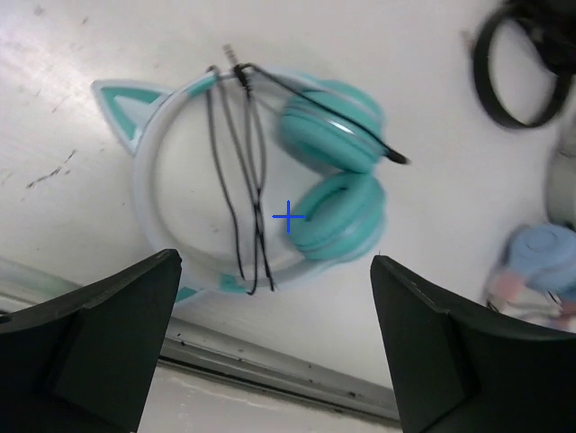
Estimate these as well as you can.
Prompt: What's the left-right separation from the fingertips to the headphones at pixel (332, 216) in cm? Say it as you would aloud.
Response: right four centimetres

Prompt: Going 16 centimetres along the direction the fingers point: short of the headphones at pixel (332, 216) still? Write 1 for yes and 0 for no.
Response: 0

